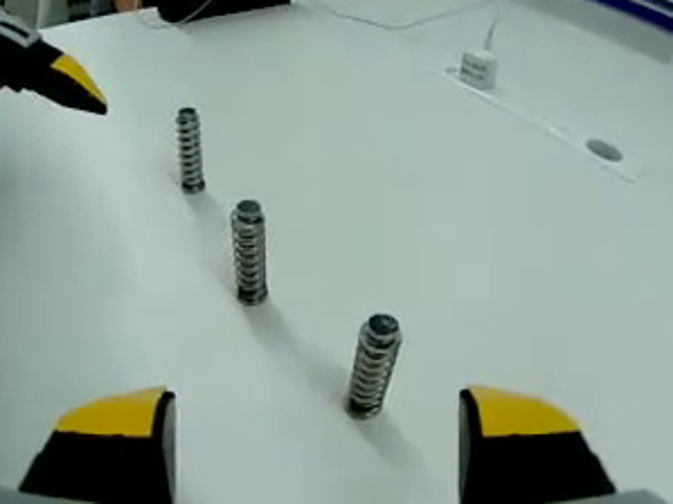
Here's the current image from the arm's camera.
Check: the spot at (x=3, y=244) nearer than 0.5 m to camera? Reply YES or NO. YES.
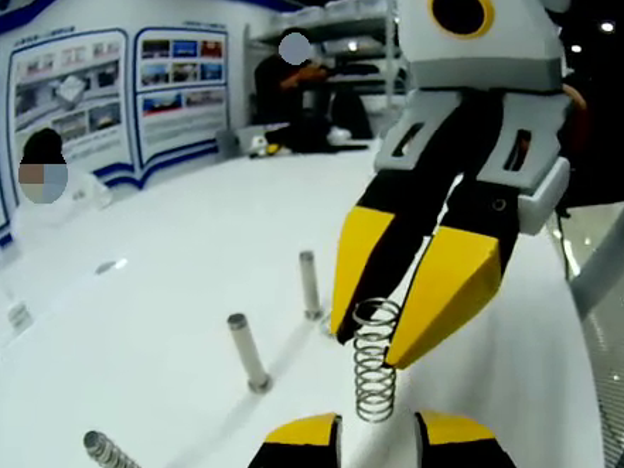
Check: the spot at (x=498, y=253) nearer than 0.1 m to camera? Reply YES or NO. YES.
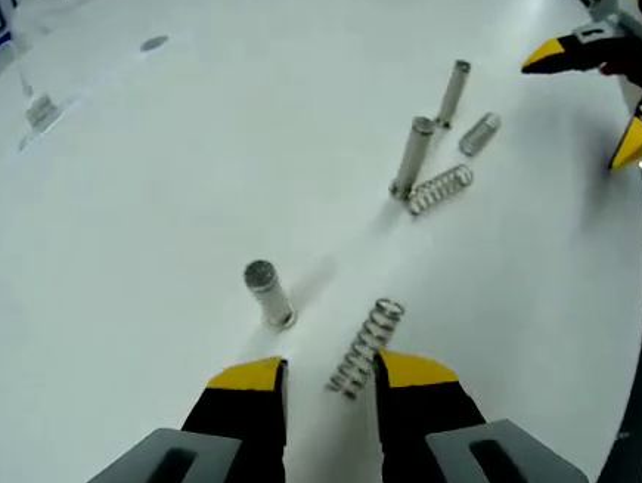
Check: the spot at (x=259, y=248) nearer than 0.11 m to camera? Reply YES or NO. NO.
